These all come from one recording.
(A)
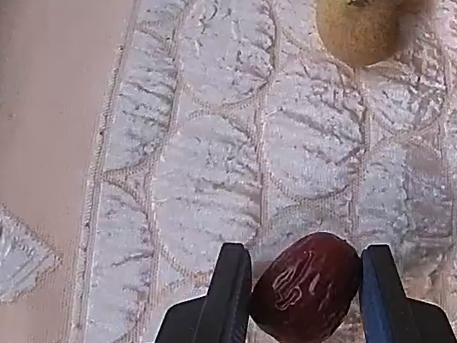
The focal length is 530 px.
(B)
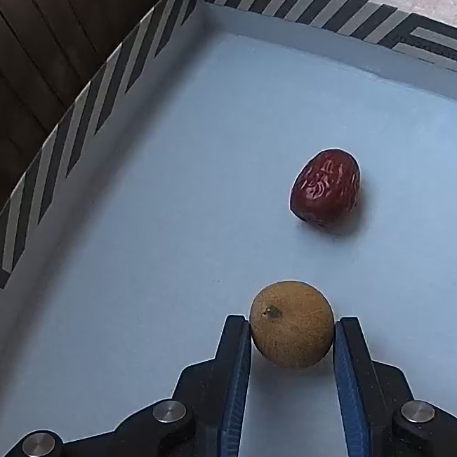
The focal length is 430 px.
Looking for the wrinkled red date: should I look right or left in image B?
Right

